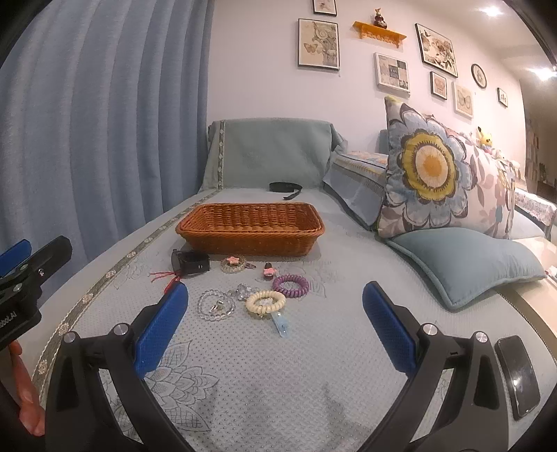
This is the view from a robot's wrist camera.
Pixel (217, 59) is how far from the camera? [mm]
About 1178 millimetres
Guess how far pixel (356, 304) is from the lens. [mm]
About 286 millimetres
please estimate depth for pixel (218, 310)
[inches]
About 10.8 inches
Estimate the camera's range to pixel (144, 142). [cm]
About 71.6 centimetres
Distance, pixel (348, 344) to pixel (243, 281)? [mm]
About 193 millimetres
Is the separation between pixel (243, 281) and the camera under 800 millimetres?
Yep
